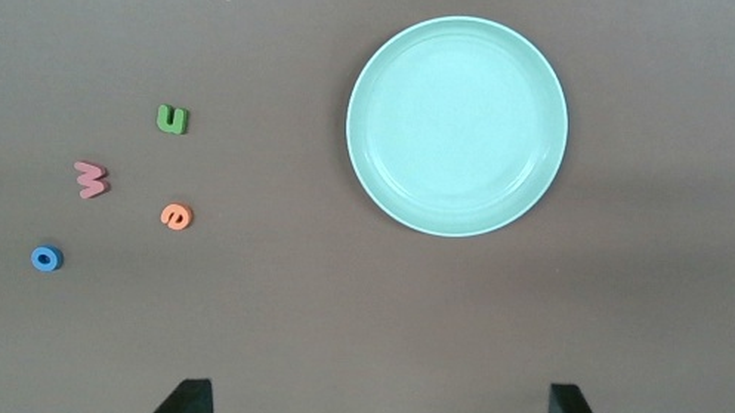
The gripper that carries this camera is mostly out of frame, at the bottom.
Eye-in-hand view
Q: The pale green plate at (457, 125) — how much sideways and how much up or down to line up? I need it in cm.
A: Move the gripper 4.6 centimetres to the right and 7.5 centimetres up.
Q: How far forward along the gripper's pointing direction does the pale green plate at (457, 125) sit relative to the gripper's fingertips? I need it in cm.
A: About 38.1 centimetres along the axis.
